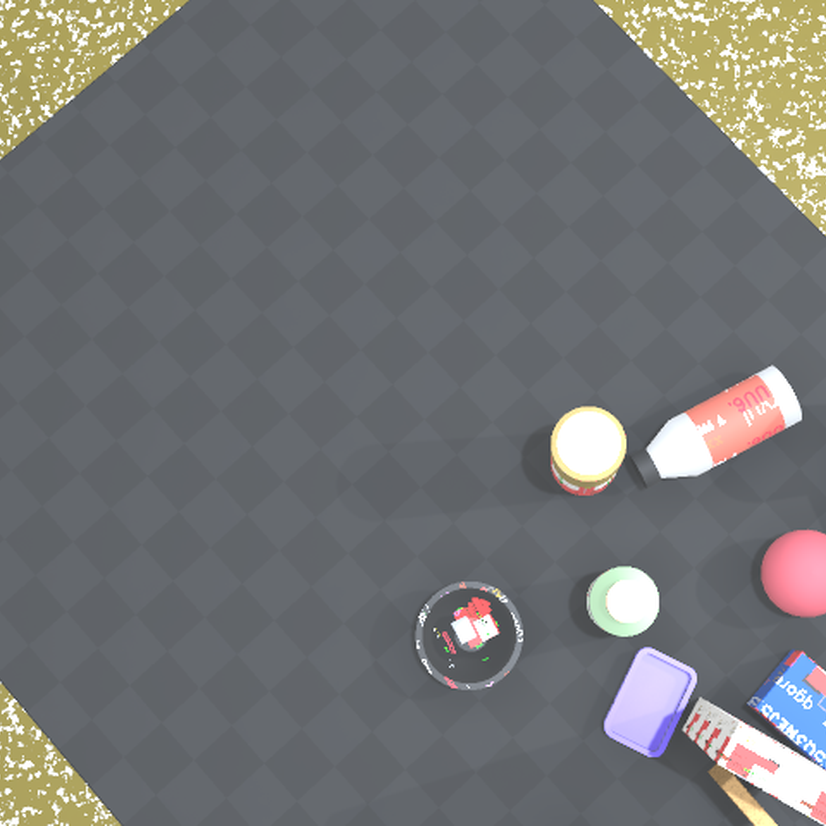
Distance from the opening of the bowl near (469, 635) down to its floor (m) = 0.03
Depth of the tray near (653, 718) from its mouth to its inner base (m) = 0.01
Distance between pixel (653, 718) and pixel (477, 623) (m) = 0.16
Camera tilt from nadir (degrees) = 10
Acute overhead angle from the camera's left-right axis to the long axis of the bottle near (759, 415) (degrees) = 27
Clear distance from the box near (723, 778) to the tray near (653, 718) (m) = 0.04
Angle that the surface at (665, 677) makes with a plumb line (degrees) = 90
